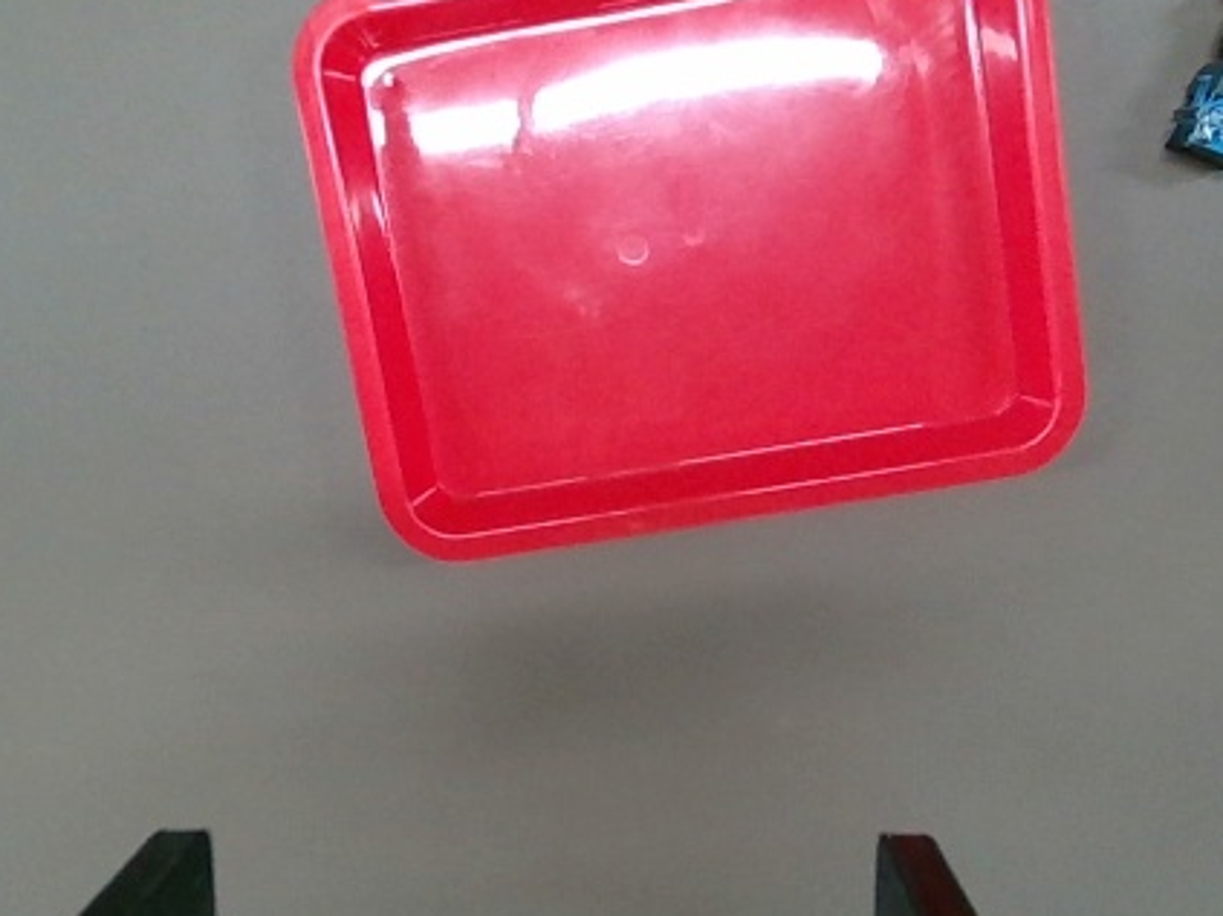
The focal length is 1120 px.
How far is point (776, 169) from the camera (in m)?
0.52
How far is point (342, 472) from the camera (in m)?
0.55
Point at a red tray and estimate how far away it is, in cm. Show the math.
Pixel: (698, 203)
Edge pixels: (338, 285), (1059, 164)
Size in pixels = sqrt((1059 - 338)^2 + (285 - 164)^2) = 731 px
True size: about 32.7 cm
Depth = focal length * true size / size in pixels = 1120 * 32.7 / 731 = 50.1 cm
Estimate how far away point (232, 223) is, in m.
0.53
